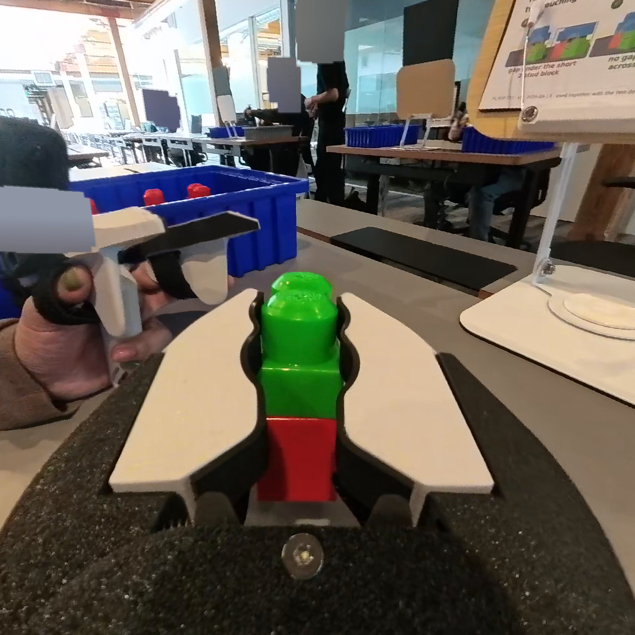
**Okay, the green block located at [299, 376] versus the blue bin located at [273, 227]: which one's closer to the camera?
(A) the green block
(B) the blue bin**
(A)

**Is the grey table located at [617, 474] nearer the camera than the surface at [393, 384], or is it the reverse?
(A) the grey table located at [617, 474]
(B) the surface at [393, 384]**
(B)

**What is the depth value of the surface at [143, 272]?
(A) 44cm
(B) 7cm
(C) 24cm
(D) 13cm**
(C)

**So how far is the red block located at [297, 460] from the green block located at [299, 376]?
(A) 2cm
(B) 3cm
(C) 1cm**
(B)

